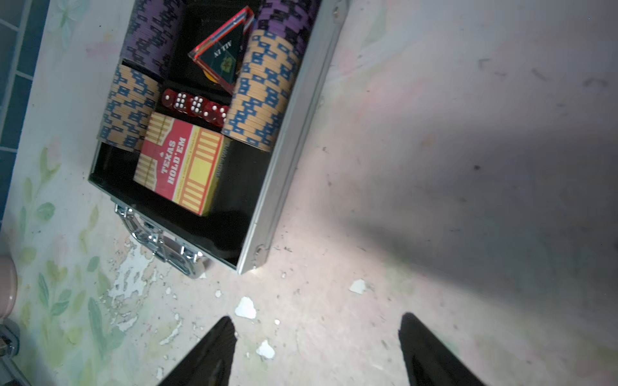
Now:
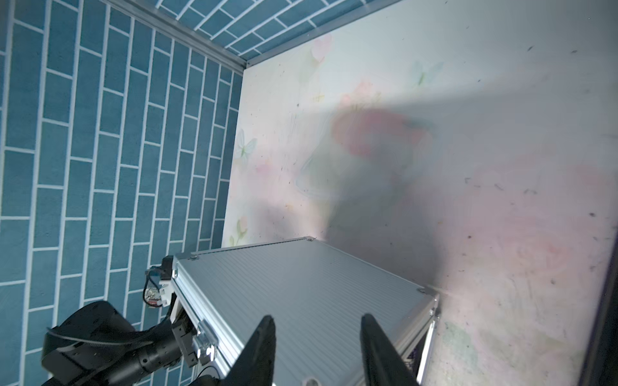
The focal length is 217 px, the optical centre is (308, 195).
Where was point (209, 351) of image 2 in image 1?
moved
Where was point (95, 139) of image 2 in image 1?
out of view
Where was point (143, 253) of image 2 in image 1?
out of view
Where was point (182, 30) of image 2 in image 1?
out of view
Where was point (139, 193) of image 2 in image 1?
out of view
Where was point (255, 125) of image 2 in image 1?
out of view
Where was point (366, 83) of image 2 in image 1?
out of view
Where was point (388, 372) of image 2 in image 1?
on the gripper
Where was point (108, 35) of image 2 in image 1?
out of view
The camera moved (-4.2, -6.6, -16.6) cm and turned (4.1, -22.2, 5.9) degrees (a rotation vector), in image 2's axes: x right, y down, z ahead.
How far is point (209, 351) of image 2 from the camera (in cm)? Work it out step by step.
Same point in image 1: it moved, so can't triangulate
Estimated depth ~ 17.5 cm
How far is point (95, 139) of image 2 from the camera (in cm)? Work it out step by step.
Same point in image 1: out of view, so can't triangulate
Estimated depth ~ 46.2 cm
